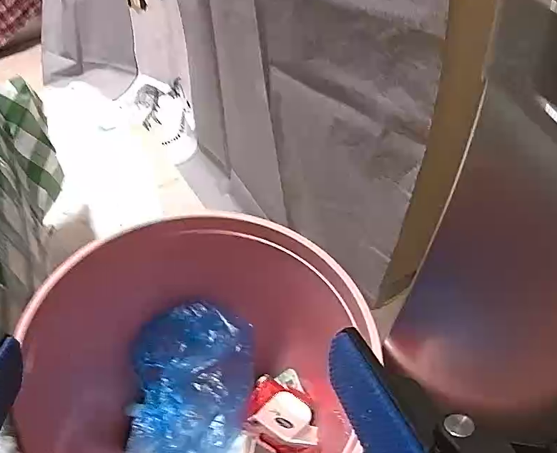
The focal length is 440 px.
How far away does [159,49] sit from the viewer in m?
0.798

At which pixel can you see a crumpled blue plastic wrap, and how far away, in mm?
(186,392), 334 mm

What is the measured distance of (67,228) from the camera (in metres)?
0.648

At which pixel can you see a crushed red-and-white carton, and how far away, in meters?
(282, 417), 0.287 meters

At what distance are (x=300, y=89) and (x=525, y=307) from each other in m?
0.238

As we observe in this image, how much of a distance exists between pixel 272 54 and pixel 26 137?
33.8cm

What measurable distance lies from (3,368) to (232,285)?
0.288m

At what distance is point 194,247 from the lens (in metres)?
0.345

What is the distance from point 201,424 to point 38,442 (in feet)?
0.409

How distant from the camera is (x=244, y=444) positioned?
1.082 ft

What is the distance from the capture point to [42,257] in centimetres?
40.6

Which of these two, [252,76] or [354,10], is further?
[252,76]

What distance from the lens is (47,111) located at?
887 millimetres

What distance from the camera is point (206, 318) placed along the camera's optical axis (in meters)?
0.381

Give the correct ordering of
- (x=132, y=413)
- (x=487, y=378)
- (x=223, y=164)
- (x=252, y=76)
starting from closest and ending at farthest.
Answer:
(x=487, y=378)
(x=132, y=413)
(x=252, y=76)
(x=223, y=164)

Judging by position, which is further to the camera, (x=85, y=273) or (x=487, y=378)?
(x=85, y=273)

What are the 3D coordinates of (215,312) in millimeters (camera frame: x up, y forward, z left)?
(-76, 383, 55)

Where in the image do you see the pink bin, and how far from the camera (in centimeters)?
(75, 328), 31.0 centimeters

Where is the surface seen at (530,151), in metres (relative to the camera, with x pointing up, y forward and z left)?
(0.023, 0.125, -0.084)

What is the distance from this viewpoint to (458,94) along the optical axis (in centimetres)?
24.0
